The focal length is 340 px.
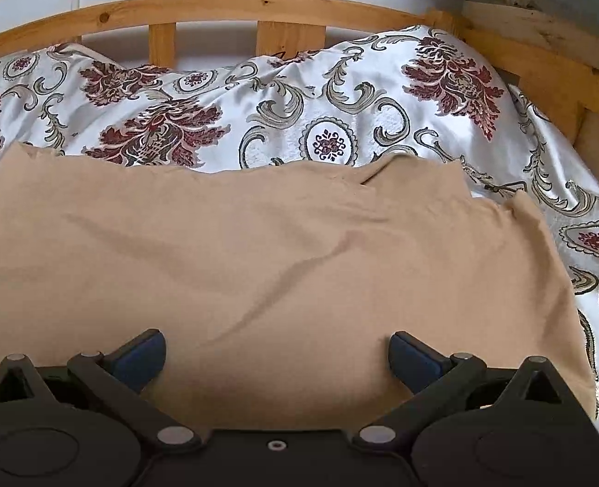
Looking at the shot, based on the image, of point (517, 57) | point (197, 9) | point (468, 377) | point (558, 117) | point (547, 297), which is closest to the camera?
point (468, 377)

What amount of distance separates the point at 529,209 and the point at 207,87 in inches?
17.71

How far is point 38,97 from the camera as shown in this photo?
1.330 ft

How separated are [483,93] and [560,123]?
4.56 inches

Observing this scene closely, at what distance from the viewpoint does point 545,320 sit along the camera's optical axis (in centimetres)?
16.1

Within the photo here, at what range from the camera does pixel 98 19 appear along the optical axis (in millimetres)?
450

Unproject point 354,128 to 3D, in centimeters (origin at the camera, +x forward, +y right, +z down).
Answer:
(37.9, 6.4, -13.1)

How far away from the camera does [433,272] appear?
0.209 metres

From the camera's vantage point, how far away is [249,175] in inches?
10.24

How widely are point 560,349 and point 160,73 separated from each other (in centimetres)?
61.9

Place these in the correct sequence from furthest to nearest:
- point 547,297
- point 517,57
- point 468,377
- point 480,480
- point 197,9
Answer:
point 197,9
point 517,57
point 547,297
point 468,377
point 480,480

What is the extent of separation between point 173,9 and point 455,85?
1.535 feet

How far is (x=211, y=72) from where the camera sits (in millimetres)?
505

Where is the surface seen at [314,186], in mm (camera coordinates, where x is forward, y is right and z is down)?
(254, 11, -42)

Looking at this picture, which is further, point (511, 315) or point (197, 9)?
point (197, 9)

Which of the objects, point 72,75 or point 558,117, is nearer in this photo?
point 558,117

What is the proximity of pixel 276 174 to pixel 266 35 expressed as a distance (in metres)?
0.411

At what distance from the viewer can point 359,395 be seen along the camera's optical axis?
0.475 ft

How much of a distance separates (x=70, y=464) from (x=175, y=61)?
2.135 feet

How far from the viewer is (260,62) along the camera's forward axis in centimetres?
52.0

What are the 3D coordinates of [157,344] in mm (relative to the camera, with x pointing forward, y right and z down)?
(120, -53, 38)

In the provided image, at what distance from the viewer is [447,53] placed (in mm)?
411

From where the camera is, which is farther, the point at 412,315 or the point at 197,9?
the point at 197,9
